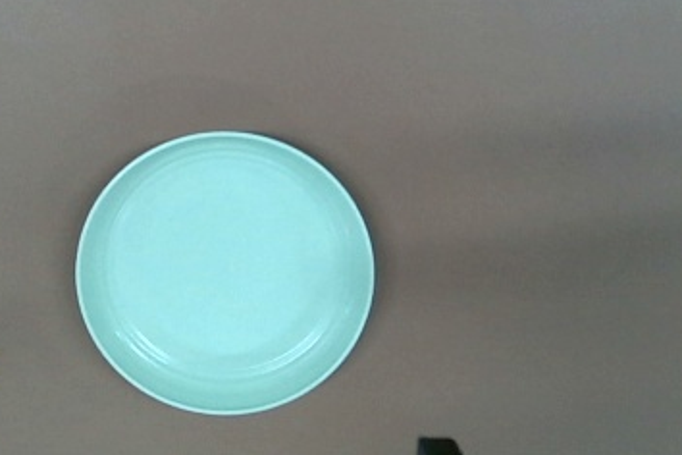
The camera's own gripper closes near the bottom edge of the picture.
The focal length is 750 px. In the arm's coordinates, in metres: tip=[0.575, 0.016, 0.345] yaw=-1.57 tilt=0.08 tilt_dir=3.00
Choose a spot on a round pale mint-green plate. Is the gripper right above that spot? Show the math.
Round pale mint-green plate: pixel (224, 251)
Spot straight below the gripper: (237, 174)
Offset right in the image: about -0.010 m
Offset up in the image: about -0.054 m
Image right, in the arm's axes = (cos(yaw), sin(yaw)) = (cos(-1.57), sin(-1.57)) = (0.001, -1.000)
Image up, in the arm's axes = (-sin(yaw), cos(yaw)) = (1.000, 0.001)
Move = offset right * image right + offset up * image up = -0.010 * (0.001, -1.000) + (-0.054) * (1.000, 0.001) = (-0.054, 0.010) m
Goal = tip + move = (0.575, 0.016) + (-0.054, 0.010) = (0.521, 0.026) m
Distance to move = sqrt((-0.054)^2 + 0.010^2) = 0.055 m
Lined up (within 0.02 m)? 0.055 >= 0.02, so no
